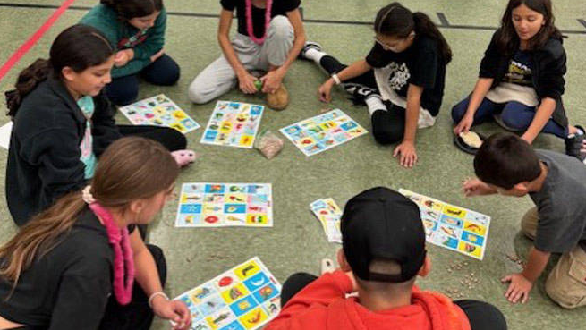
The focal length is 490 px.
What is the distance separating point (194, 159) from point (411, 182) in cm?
100

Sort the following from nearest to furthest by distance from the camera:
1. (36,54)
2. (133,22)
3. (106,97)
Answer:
(106,97) → (133,22) → (36,54)

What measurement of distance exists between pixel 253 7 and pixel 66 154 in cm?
138

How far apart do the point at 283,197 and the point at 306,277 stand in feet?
1.88

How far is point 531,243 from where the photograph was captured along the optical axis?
1.98 meters

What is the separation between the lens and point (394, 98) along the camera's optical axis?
8.26 feet

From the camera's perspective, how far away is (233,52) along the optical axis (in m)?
2.66

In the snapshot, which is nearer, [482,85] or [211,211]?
[211,211]

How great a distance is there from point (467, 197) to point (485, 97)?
0.68 meters

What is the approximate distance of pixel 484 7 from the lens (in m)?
3.72

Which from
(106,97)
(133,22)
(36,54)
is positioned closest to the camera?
(106,97)

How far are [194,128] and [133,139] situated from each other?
1275 millimetres

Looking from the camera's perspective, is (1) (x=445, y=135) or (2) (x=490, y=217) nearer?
(2) (x=490, y=217)

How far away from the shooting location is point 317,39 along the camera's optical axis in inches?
126

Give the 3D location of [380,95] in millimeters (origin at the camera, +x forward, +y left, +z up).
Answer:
(2601, -470, 374)

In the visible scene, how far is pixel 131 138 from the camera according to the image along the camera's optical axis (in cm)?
119

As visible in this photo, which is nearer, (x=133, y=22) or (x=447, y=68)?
(x=133, y=22)

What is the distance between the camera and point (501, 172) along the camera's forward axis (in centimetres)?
152

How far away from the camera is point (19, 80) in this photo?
1570 mm

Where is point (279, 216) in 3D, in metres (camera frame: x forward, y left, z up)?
(2.02, 0.06, -0.22)

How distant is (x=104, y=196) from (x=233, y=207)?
0.91m

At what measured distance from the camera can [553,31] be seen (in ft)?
7.20

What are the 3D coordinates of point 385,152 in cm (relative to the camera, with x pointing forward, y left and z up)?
(238, -45, 6)
